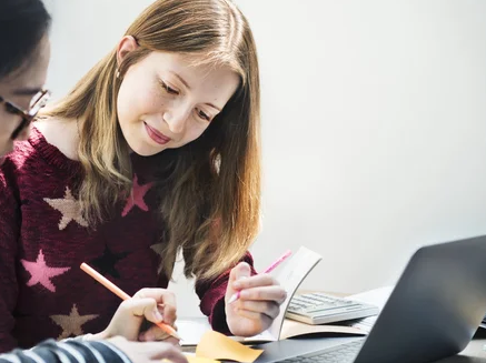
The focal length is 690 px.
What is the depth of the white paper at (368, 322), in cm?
125.0
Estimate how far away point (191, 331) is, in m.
1.08
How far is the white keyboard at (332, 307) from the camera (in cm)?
113.4
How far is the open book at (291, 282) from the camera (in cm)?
104.6
